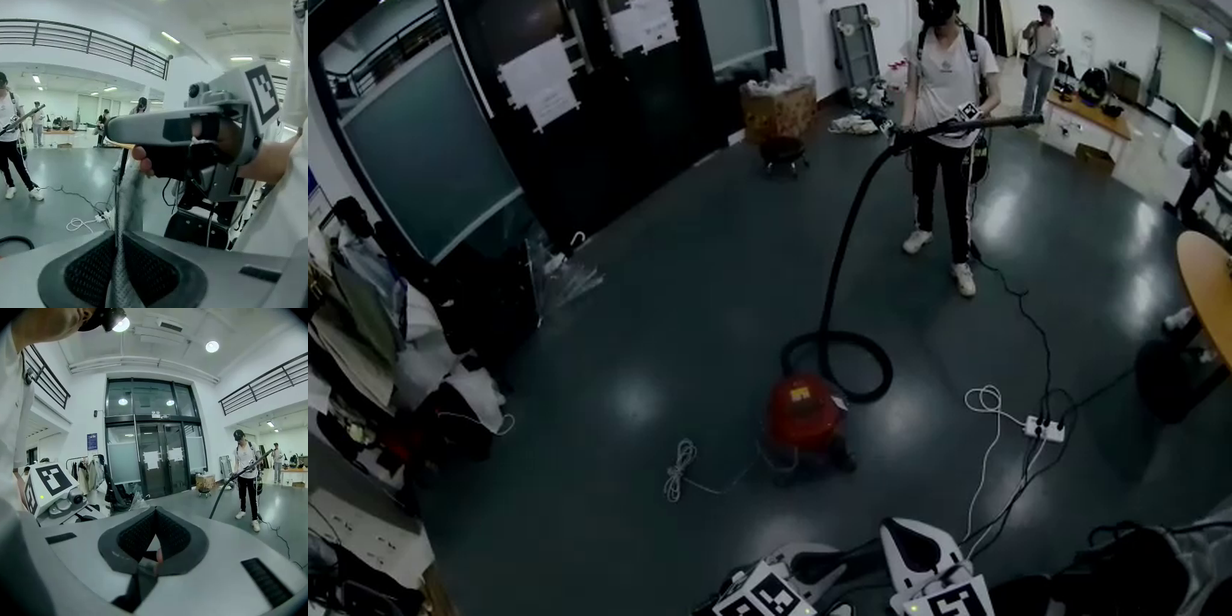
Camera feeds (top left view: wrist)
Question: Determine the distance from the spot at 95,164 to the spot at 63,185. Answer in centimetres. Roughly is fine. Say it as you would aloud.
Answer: one hundred fifteen centimetres

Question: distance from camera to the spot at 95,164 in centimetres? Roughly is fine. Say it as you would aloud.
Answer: two hundred eighty-two centimetres

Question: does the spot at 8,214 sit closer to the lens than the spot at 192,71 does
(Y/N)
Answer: Y

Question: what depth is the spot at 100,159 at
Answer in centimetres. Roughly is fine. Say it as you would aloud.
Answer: three hundred sixteen centimetres

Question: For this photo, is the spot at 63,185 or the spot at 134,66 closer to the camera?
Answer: the spot at 63,185

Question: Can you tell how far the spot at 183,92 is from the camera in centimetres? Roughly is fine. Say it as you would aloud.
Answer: four hundred eighty-two centimetres

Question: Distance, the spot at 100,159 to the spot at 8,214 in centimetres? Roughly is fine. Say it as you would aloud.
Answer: two hundred forty-one centimetres

